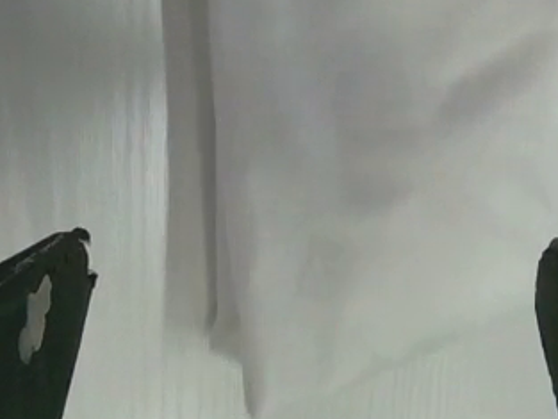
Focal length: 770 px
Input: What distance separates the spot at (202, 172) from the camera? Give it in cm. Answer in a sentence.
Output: Seen from the camera, the spot at (202, 172) lies at a depth of 20.3 centimetres.
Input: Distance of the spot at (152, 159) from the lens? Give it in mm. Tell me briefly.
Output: The depth of the spot at (152, 159) is 194 millimetres.
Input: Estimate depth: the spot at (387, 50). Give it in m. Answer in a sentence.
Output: The spot at (387, 50) lies at roughly 0.216 metres from the camera.
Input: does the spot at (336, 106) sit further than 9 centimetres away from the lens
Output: Yes.
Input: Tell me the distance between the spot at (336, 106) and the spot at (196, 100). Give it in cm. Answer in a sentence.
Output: The direct distance between the spot at (336, 106) and the spot at (196, 100) works out to 4.2 centimetres.
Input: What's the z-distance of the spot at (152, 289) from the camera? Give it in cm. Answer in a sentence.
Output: The spot at (152, 289) lies at roughly 20.9 centimetres from the camera.
